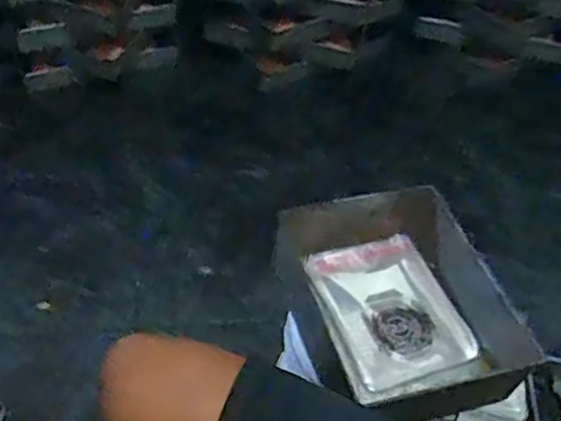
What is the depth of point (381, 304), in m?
0.760
